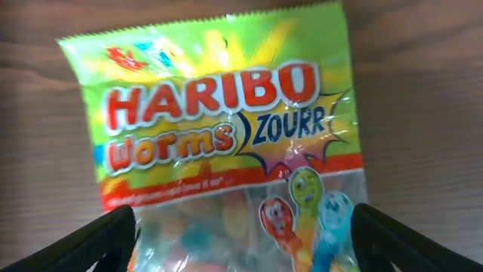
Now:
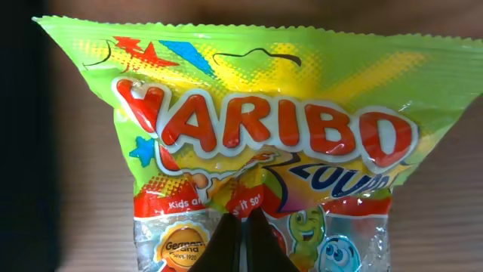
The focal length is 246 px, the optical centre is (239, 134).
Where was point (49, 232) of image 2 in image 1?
out of view
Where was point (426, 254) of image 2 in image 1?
out of view
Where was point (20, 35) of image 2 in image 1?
out of view
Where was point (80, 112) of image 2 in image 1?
[18, 143]
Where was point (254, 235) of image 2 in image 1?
on the gripper
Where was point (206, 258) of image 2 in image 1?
on the gripper
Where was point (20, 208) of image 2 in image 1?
out of view
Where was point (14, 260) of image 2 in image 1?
out of view
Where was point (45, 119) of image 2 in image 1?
out of view
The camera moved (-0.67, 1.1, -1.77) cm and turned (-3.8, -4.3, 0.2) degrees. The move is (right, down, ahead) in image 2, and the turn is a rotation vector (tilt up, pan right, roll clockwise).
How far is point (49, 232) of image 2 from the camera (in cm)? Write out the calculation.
Same point in image 1: out of view, so can't triangulate
Depth by eye ~ 15.3 cm
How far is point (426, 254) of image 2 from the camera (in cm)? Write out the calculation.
Same point in image 1: out of view, so can't triangulate
Depth by eye ~ 14.5 cm
